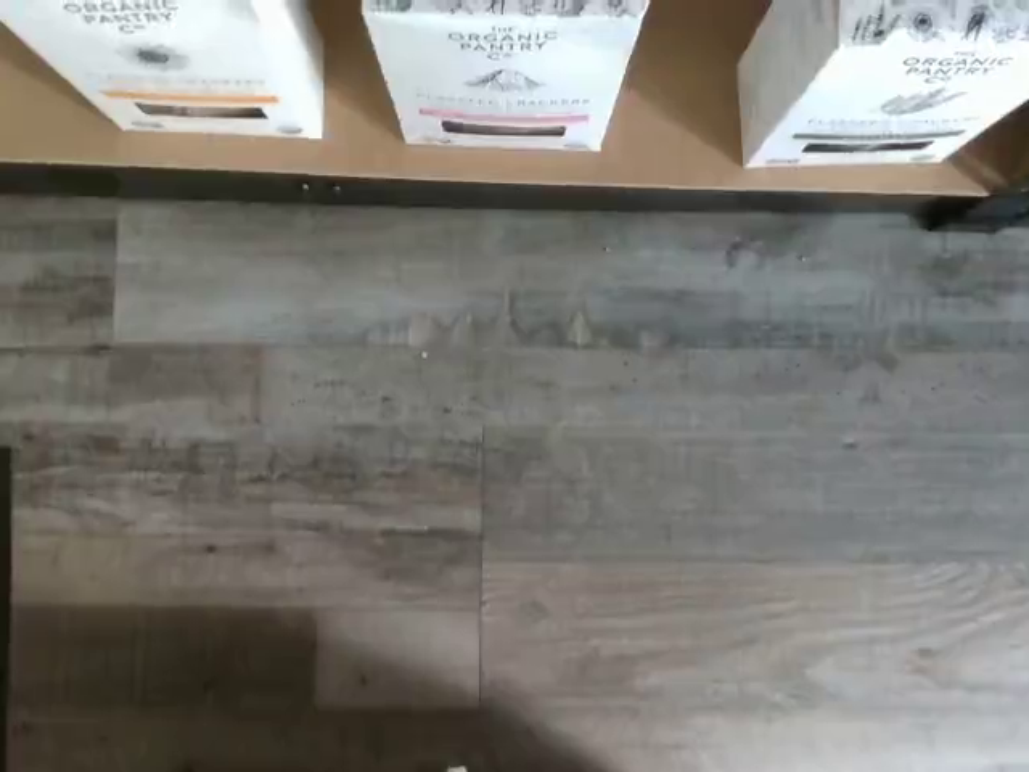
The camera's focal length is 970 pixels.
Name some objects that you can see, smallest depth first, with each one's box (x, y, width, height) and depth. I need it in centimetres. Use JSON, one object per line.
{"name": "white cracker box", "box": [740, 0, 289, 167], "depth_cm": 45.1}
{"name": "white cracker box", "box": [363, 0, 285, 151], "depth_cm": 47.1}
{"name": "white cracker box", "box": [0, 0, 323, 138], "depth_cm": 48.8}
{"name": "brown wooden shelf", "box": [0, 0, 1016, 196], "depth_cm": 59.8}

